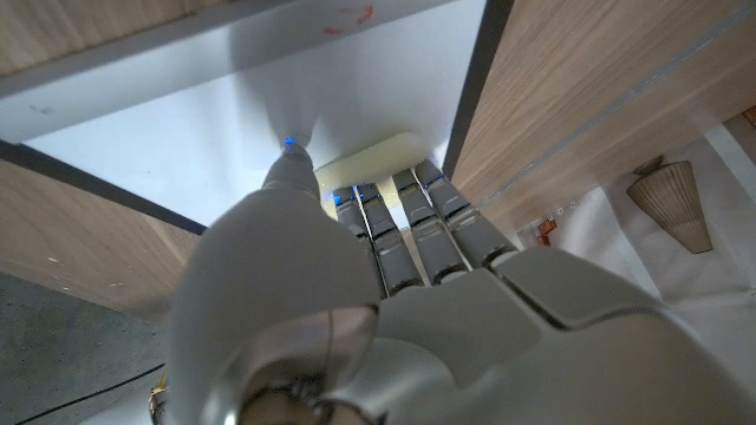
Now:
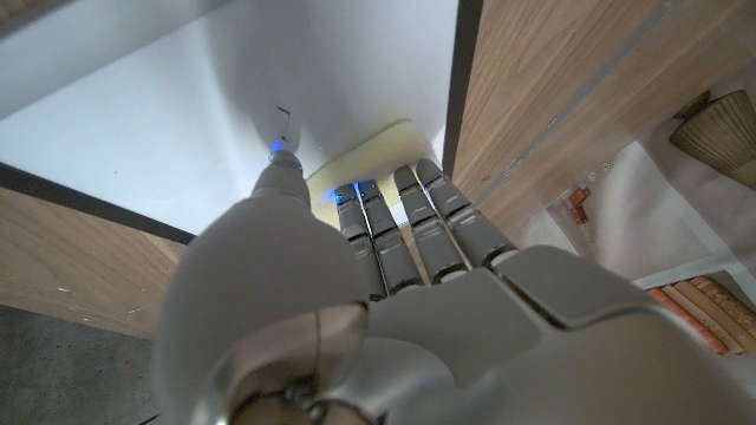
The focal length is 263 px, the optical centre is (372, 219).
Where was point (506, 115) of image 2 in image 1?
[492, 155]
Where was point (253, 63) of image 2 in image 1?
[284, 98]
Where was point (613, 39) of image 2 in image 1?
[587, 109]
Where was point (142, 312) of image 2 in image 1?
[123, 286]
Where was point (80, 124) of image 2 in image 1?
[122, 129]
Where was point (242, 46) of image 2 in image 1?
[279, 86]
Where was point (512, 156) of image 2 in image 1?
[492, 188]
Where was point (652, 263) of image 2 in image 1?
hidden
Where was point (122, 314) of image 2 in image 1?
[103, 287]
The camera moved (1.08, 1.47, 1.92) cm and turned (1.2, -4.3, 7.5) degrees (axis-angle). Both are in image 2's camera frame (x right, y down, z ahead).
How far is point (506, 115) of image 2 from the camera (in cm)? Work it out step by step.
In image 1: (492, 155)
Lens distortion: small, but non-square pixels can throw off triangulation
Estimated depth: about 21.5 cm
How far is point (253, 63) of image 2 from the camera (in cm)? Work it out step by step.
In image 1: (284, 98)
Lens distortion: small, but non-square pixels can throw off triangulation
Estimated depth: about 10.7 cm
